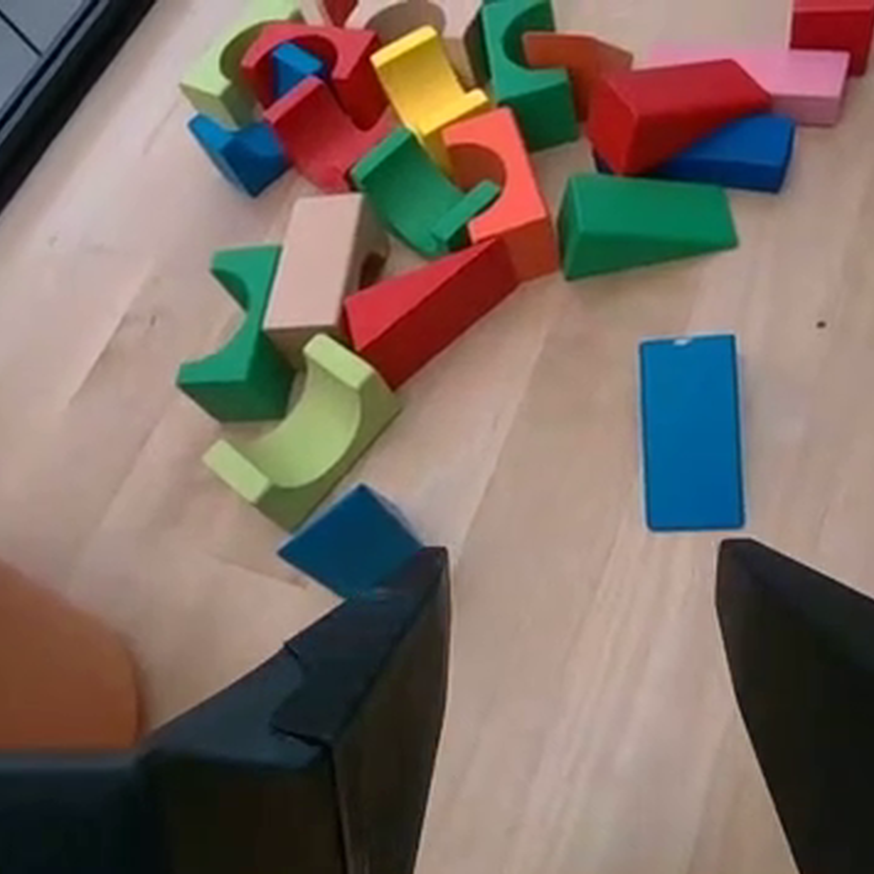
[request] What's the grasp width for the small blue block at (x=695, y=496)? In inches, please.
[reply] about 1.1 inches
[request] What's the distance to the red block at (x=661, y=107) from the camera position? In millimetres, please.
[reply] about 282 millimetres
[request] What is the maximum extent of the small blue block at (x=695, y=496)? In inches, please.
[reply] about 2.3 inches
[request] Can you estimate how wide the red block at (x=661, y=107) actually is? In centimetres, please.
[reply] about 3.0 centimetres
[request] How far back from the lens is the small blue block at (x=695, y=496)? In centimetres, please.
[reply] about 24.7 centimetres
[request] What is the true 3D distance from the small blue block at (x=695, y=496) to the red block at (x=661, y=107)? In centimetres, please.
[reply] about 14.1 centimetres
